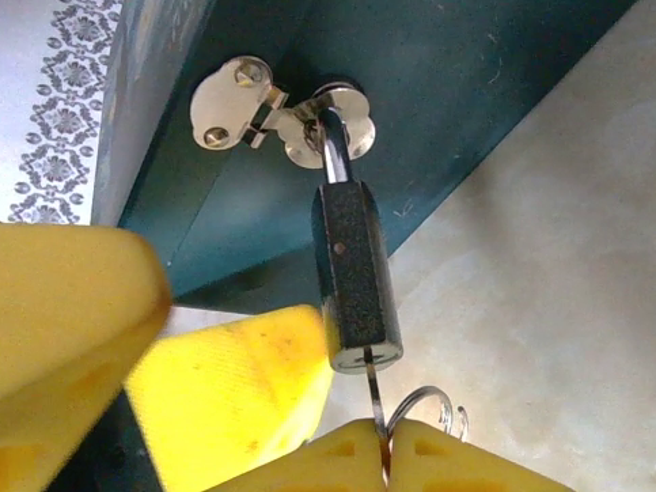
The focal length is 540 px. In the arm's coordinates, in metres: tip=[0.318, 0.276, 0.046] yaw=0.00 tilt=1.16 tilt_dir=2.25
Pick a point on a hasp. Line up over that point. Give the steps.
Hasp: at (277, 120)
Going straight down, the gripper lands at: (382, 449)
Gap right in the image ≈ 0.000 m
Gap up in the image ≈ 0.058 m
Image right, in the arm's axes = (cos(yaw), sin(yaw)) = (cos(0.00), sin(0.00)) = (1.000, 0.000)
Image up, in the arm's axes = (-sin(yaw), cos(yaw)) = (0.000, 1.000)
Move = gap right × image right + gap up × image up = 0.000 × (1.000, 0.000) + 0.058 × (0.000, 1.000) = (0.000, 0.058) m
Goal = tip + move = (0.318, 0.276) + (0.000, 0.058) = (0.318, 0.334) m
Length of the move = √(0.000² + 0.058²) = 0.058 m
Lined up before the move (within 0.02 m)? 0.058 ≥ 0.02, so no
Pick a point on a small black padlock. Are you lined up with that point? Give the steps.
Small black padlock: at (353, 275)
Going straight down, the gripper lands at: (382, 449)
Gap right in the image ≈ 0.012 m (measured parallel to the ground, though from here the point appears left of the landing spot)
Gap up in the image ≈ 0.026 m
Image right, in the arm's axes = (cos(yaw), sin(yaw)) = (cos(0.00), sin(0.00)) = (1.000, 0.000)
Image up, in the arm's axes = (-sin(yaw), cos(yaw)) = (0.000, 1.000)
Move = gap right × image right + gap up × image up = 0.012 × (1.000, 0.000) + 0.026 × (0.000, 1.000) = (0.012, 0.026) m
Goal = tip + move = (0.318, 0.276) + (0.012, 0.026) = (0.330, 0.302) m
Length of the move = √(0.012² + 0.026²) = 0.029 m
Lined up (within 0.02 m)? 0.029 ≥ 0.02, so no
